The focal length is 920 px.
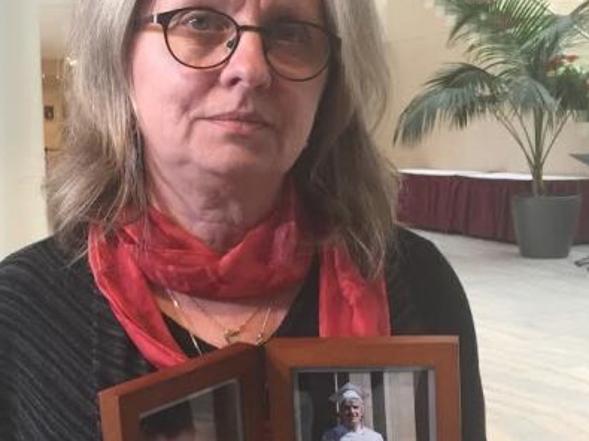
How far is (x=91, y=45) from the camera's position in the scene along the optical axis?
36.8 inches

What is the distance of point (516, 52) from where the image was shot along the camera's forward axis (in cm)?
998

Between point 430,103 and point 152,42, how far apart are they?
354 inches

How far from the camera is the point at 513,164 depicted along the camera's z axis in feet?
42.8

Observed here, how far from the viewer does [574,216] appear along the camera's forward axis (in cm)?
993

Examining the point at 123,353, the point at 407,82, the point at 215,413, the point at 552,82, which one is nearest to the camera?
the point at 215,413

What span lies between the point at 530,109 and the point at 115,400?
9283 millimetres

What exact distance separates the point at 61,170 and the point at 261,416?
0.41 meters

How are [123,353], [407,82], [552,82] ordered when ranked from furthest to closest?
[407,82], [552,82], [123,353]

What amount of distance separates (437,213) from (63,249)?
39.5 ft

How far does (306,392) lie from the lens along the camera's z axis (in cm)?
77

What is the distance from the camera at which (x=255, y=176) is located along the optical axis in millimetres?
891

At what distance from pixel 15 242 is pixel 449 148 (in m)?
10.7

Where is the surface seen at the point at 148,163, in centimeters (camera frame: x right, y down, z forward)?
(-16, -6, 99)

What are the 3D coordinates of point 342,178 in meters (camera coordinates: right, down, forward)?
(0.05, -0.05, 1.06)

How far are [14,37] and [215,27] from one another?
13.1ft

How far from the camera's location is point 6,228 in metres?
4.64

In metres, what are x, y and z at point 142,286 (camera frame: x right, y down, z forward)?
(-0.16, 0.07, 0.93)

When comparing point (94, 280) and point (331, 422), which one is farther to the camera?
point (94, 280)

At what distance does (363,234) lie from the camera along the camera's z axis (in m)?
1.02

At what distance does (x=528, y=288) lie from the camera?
8.09 metres

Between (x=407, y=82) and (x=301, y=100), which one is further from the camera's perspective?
(x=407, y=82)

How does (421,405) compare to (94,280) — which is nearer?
(421,405)
